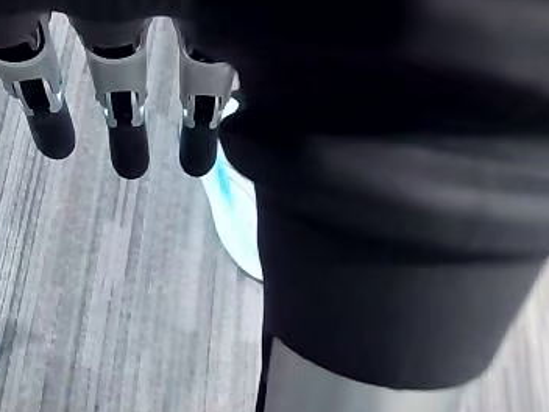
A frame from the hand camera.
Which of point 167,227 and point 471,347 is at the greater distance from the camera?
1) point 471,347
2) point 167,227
2
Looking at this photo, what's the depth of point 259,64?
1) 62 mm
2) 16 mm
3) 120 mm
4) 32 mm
1
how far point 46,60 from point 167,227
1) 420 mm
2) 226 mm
1
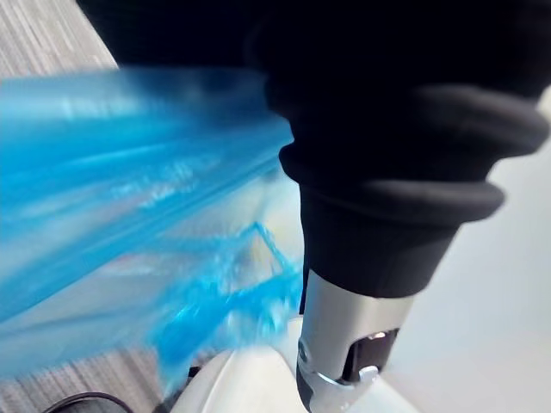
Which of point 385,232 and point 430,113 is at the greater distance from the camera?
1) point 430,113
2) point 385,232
2
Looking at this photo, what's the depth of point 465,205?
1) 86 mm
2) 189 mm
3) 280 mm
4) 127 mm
1
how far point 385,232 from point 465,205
27 mm
